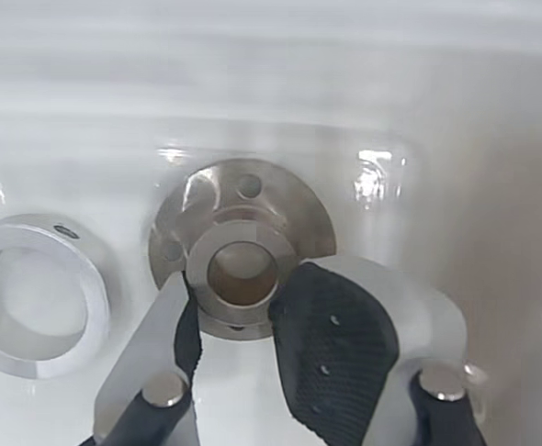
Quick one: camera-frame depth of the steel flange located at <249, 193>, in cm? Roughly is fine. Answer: I'd say 13 centimetres.
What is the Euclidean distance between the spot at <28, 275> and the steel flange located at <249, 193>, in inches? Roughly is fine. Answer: roughly 3 inches
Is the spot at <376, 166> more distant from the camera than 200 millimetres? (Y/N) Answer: N
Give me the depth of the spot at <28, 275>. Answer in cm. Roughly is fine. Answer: It's about 15 centimetres away.
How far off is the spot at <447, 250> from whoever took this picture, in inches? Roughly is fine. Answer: Its depth is about 6 inches.
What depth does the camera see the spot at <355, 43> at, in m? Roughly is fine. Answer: Approximately 0.13 metres.
